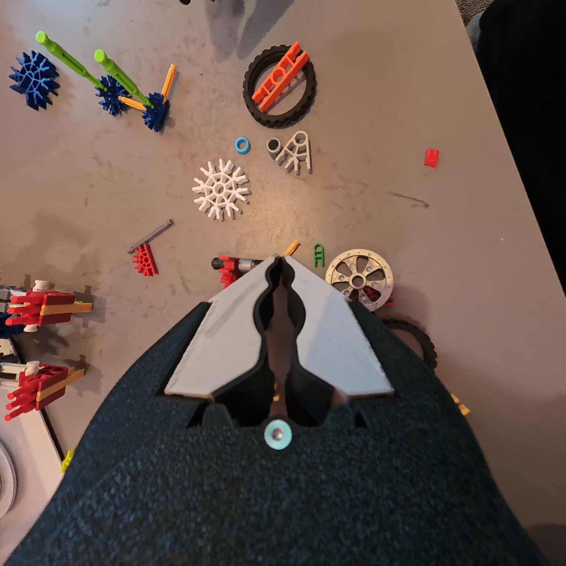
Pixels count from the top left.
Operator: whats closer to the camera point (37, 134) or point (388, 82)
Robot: Point (388, 82) sits closer.
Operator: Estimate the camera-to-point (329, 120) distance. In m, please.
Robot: The depth is 0.146 meters.
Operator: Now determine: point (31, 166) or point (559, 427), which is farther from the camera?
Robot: Point (31, 166) is further away.
